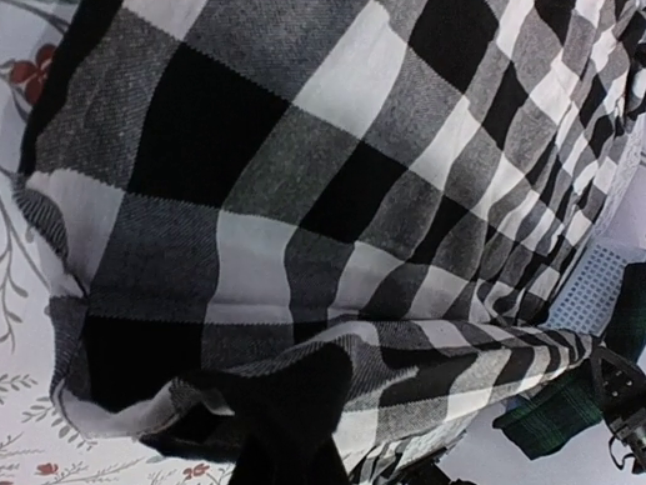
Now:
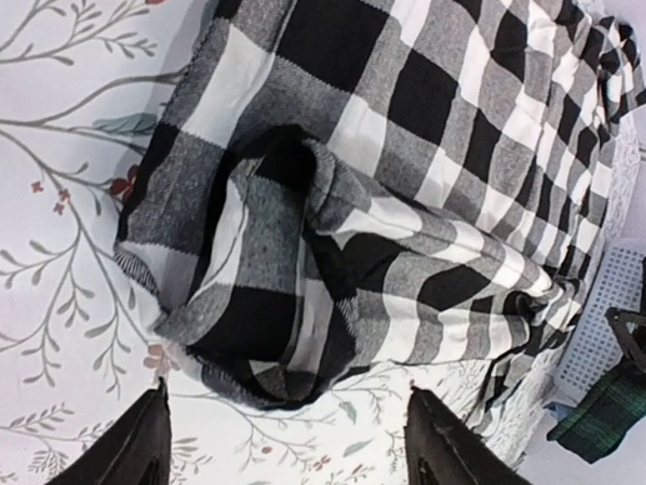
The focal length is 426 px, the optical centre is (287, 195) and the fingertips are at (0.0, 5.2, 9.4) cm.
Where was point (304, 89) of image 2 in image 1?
out of view
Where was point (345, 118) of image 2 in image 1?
[356, 27]
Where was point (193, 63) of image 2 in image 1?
out of view
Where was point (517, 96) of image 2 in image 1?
[554, 60]
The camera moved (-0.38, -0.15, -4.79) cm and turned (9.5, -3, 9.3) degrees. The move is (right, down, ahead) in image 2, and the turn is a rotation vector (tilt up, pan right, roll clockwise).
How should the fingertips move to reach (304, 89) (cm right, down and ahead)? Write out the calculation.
Same point in image 1: out of view, so can't triangulate
Depth ≈ 16.1 cm
Right of the camera = (x - centre x) × depth / focal length = (304 - 287) × 16.1 / 426 = 0.6 cm
Down from the camera = (y - centre y) × depth / focal length = (89 - 195) × 16.1 / 426 = -4.0 cm
Offset = (right, down, depth) - fingertips = (0.6, -4.0, 16.1) - (0.0, 5.2, 9.4) = (0.6, -9.2, 6.7) cm
Between the fingers? no
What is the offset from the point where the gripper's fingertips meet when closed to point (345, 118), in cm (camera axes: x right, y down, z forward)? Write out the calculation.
Same point in image 1: (356, 27)
Lens distortion: too large to triangulate
Depth ≈ 17.3 cm
Right of the camera = (x - centre x) × depth / focal length = (345 - 287) × 17.3 / 426 = 2.4 cm
Down from the camera = (y - centre y) × depth / focal length = (118 - 195) × 17.3 / 426 = -3.1 cm
Offset = (right, down, depth) - fingertips = (2.4, -3.1, 17.3) - (0.0, 5.2, 9.4) = (2.4, -8.3, 7.9) cm
Between the fingers? no
